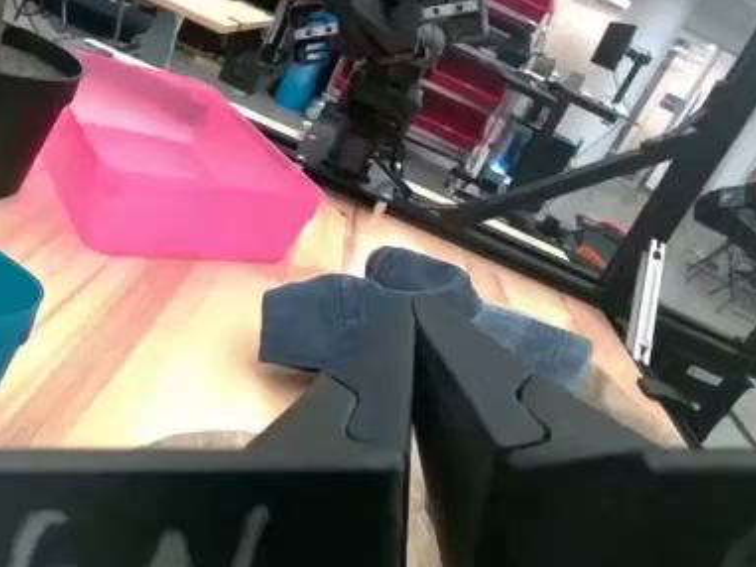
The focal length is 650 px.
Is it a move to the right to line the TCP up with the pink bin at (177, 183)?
no
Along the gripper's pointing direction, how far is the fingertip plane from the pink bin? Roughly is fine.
about 32 cm
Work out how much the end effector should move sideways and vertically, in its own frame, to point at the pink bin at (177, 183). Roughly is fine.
13 cm left and 7 cm down
